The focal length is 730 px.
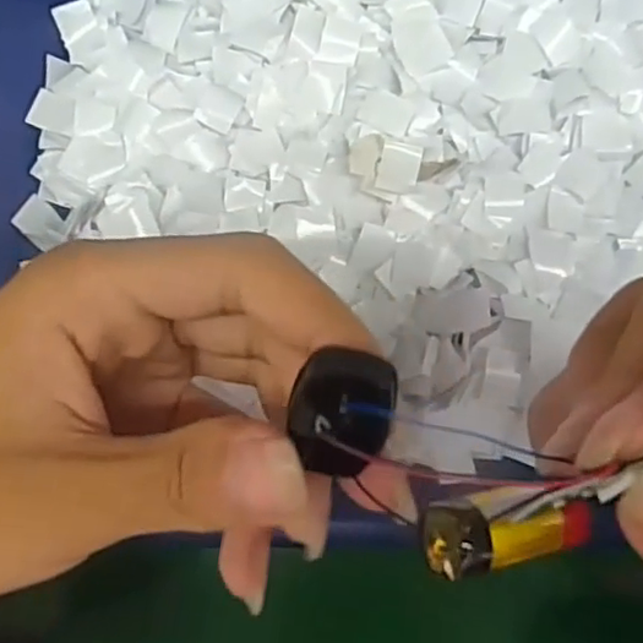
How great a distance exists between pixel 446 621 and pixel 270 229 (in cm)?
27.8

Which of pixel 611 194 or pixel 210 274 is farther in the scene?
pixel 611 194

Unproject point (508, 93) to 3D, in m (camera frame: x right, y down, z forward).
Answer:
(0.073, -0.089, 0.273)

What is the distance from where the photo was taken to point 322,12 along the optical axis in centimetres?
27.8

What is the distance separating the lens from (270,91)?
0.910 ft

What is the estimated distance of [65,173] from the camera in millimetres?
276

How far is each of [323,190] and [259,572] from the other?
149mm

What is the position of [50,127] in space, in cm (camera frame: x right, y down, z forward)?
(-10.4, -7.5, 27.9)

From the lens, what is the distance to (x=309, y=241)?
0.903ft

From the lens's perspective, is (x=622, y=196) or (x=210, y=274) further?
(x=622, y=196)

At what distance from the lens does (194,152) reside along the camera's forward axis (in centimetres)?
27.5

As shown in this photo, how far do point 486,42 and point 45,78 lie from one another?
0.175 m

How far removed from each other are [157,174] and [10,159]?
54 mm

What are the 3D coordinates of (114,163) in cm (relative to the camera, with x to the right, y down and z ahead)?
(-8.0, -6.1, 28.0)

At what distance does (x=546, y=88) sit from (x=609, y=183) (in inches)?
1.74

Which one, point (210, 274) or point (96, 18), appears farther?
point (96, 18)

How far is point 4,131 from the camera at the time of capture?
273 millimetres

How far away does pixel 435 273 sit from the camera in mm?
273

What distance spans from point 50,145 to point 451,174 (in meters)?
0.154

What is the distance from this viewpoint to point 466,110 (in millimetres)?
272

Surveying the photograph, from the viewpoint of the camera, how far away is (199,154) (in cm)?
27.6
